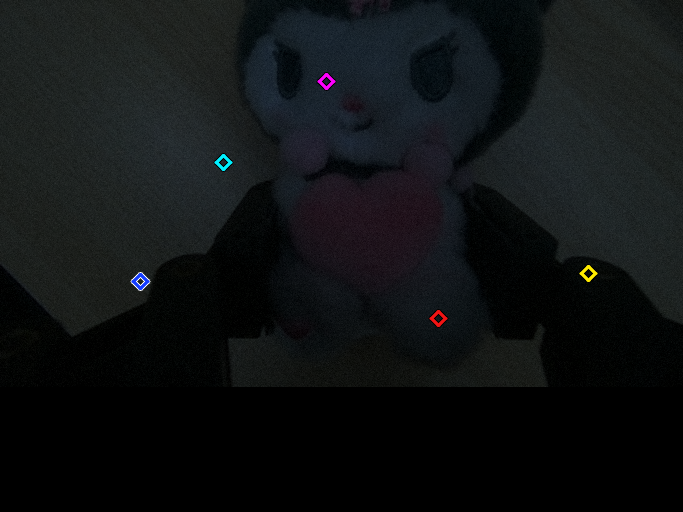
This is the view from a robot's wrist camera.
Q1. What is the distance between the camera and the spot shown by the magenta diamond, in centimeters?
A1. 7.0cm

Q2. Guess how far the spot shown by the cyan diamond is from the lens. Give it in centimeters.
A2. 11.8cm

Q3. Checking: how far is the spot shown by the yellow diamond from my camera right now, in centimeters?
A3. 6.5cm

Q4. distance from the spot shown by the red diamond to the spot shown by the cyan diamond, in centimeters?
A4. 8.5cm

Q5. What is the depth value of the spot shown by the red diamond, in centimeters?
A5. 6.5cm

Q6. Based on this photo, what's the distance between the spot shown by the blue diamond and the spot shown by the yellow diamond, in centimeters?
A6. 12.9cm

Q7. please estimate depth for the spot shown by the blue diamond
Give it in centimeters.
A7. 12.0cm

